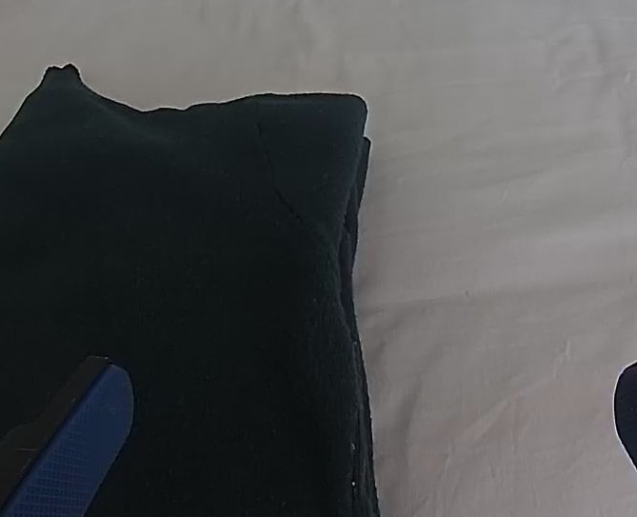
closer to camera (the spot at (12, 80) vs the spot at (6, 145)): the spot at (6, 145)
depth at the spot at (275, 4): 0.48 metres
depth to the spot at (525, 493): 0.21 metres
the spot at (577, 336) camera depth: 0.25 metres
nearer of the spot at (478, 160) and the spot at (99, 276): the spot at (99, 276)
